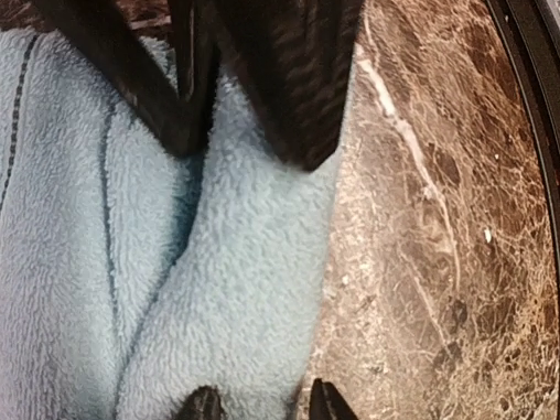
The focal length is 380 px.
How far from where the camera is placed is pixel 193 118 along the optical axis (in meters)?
0.10

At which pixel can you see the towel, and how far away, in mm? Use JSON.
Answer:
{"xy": [54, 265], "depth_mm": 94}

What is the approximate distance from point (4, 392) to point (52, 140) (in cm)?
8.1

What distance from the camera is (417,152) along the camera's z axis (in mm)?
134

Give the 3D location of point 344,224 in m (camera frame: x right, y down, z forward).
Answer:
(0.022, 0.005, 0.126)

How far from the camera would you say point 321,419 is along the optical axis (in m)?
0.07

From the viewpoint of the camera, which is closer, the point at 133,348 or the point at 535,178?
the point at 133,348

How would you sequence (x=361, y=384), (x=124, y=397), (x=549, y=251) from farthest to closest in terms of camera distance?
(x=549, y=251) → (x=361, y=384) → (x=124, y=397)

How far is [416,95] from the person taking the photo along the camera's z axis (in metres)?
0.14

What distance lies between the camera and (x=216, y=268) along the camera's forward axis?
87 millimetres

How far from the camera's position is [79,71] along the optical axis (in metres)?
0.10

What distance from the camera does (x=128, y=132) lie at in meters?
0.10

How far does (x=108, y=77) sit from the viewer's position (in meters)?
0.08

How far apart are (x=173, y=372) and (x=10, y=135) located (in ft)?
0.29

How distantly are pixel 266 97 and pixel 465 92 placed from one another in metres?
0.12

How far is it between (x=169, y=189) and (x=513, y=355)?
0.15 m

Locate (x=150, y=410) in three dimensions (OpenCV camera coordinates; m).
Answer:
(-0.032, 0.051, 0.083)

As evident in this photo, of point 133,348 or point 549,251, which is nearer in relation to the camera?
point 133,348
